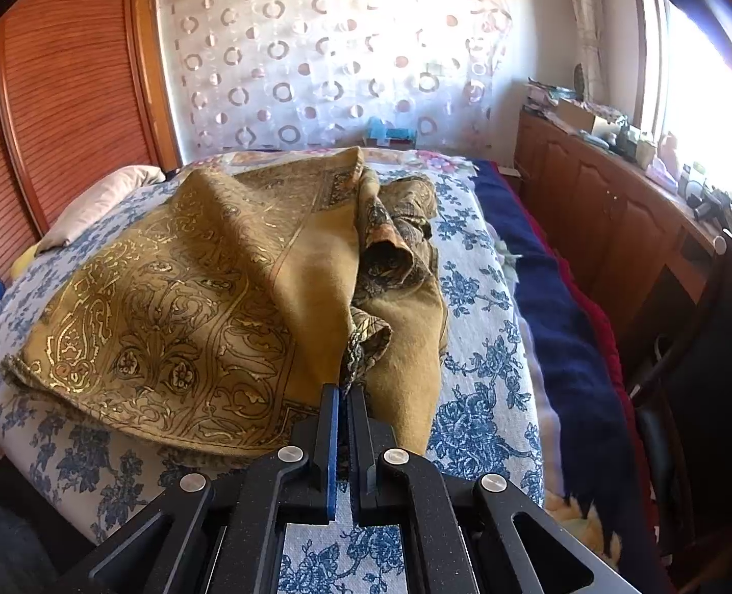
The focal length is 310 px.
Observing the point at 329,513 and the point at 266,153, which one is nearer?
the point at 329,513

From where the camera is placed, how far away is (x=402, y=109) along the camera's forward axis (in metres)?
1.786

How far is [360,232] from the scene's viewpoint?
0.203 meters

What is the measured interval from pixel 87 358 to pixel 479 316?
0.258 metres

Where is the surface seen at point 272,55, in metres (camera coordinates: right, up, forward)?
(-0.566, 1.586, 1.529)

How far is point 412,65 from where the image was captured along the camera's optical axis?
1.578m

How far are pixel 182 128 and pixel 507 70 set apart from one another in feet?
7.694

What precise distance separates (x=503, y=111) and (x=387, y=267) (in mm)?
2177

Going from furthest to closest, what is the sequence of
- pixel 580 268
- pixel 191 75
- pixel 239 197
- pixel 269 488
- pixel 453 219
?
pixel 191 75 > pixel 580 268 > pixel 453 219 > pixel 239 197 > pixel 269 488

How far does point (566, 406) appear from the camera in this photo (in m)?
0.416

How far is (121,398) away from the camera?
12.3cm

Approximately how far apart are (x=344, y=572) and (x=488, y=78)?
2.263 metres

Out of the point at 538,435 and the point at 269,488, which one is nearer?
the point at 269,488

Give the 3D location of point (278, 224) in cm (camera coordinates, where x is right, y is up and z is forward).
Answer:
(-6.2, 5.3, 21.8)

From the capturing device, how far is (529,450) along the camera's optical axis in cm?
13.2

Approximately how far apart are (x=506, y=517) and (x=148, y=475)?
0.168m

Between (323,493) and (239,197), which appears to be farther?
(239,197)

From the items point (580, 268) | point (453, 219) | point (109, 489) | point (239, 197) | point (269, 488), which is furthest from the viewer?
point (580, 268)

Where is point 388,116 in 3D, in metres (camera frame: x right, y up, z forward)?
(0.170, 1.188, 1.827)

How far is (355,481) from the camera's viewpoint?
0.069 meters

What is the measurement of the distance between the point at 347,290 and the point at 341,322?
2.0cm

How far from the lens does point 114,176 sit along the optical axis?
0.399 metres

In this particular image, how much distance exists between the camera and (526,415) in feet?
0.485
